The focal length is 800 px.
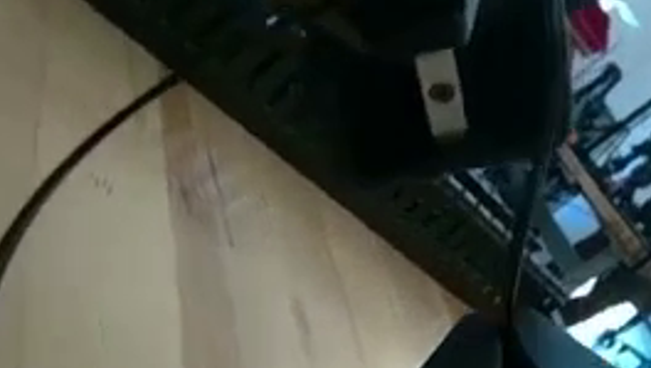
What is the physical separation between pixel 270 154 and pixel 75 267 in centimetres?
15.4

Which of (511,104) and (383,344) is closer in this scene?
(511,104)

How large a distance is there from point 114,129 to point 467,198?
0.22m

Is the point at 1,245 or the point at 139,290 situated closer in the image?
the point at 1,245

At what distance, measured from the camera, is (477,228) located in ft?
1.43

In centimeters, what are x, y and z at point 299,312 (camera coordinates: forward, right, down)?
(26.5, -0.7, 4.2)

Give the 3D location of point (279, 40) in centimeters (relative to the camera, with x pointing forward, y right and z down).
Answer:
(32.9, -1.7, -5.7)

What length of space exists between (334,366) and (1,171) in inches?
4.69

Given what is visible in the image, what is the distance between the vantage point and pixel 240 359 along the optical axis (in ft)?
0.71

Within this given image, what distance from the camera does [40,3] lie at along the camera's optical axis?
0.844 ft

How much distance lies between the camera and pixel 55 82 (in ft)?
0.77

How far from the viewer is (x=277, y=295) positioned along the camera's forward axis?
259 millimetres

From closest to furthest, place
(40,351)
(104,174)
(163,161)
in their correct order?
(40,351), (104,174), (163,161)

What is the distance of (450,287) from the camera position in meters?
0.42

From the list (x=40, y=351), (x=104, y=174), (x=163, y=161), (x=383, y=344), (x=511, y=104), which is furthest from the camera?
(x=383, y=344)

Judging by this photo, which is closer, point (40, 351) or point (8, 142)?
point (40, 351)

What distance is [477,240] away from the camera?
1.440ft

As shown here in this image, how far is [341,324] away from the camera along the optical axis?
282 mm

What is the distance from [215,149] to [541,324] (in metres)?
0.21

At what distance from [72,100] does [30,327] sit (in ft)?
0.29

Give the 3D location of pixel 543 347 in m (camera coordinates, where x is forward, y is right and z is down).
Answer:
(0.087, 0.025, 0.018)

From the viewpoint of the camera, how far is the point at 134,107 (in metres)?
0.26

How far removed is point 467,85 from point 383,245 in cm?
19.8
